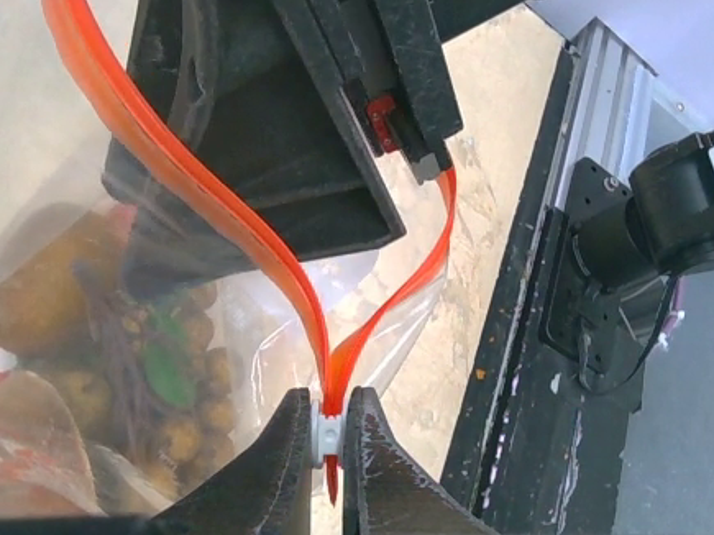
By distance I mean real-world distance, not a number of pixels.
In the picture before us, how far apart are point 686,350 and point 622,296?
3.66 inches

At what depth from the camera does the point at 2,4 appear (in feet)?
1.210

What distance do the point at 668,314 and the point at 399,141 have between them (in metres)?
0.496

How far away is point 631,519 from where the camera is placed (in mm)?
465

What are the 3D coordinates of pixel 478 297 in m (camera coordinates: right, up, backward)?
(0.092, -0.023, -0.482)

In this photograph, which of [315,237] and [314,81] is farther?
[315,237]

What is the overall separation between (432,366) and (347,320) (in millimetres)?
73

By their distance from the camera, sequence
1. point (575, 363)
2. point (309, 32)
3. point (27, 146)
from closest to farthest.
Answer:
1. point (309, 32)
2. point (27, 146)
3. point (575, 363)

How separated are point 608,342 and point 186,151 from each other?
1.497 ft

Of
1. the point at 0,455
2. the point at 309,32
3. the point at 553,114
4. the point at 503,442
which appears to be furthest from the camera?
the point at 553,114

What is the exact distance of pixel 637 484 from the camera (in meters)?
0.482

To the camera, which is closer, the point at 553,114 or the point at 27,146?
the point at 27,146

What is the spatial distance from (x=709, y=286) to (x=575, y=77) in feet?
0.813

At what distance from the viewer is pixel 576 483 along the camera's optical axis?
0.453 m

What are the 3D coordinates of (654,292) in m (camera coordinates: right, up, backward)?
(0.266, -0.023, -0.563)

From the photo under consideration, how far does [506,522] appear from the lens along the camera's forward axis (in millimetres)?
416

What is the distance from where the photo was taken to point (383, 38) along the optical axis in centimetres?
13.1

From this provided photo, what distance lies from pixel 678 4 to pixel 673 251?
0.341 m

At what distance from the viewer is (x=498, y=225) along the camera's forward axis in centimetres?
51.9

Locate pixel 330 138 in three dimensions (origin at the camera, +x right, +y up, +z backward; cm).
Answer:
(-0.6, 2.9, -14.7)

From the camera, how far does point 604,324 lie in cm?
52.0

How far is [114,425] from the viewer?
0.242 meters

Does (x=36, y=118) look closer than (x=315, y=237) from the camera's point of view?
No
